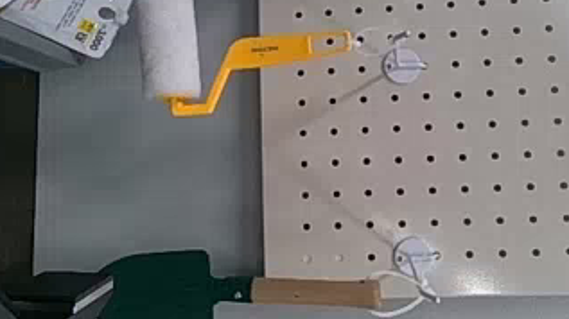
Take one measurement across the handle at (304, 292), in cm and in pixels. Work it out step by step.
Physical span ≈ 8.7 cm
Endpoints: (252, 292), (379, 294)
Span in the image = sqrt((379 - 252)^2 + (294 - 292)^2) = 127 px
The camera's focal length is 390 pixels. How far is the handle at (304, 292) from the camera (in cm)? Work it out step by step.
Depth = focal length * physical span / span in the image = 390 * 8.7 / 127 = 26.7 cm
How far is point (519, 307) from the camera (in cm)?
37.2
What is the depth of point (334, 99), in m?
0.367
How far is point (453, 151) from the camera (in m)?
0.353
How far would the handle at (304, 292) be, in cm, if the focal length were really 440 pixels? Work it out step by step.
Depth = focal length * physical span / span in the image = 440 * 8.7 / 127 = 30.1 cm
